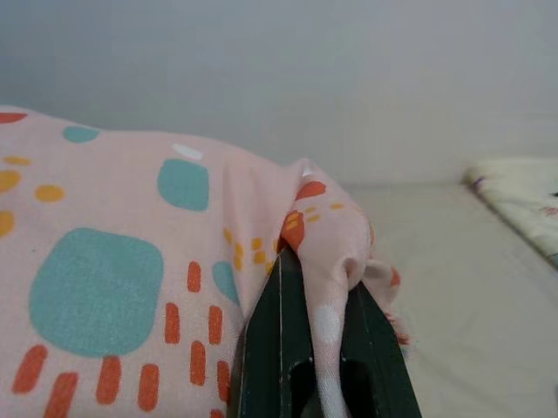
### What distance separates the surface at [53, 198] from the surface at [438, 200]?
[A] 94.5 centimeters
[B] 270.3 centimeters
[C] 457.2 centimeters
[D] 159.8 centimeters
A

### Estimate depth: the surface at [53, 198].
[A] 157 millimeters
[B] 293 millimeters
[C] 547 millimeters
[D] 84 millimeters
D

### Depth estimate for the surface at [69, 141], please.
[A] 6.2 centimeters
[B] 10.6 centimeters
B

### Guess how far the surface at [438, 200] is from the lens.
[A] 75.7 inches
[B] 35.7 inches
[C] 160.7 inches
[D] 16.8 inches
B

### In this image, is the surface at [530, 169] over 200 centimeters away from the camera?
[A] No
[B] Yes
A

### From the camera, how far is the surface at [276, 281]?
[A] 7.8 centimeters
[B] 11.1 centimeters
A

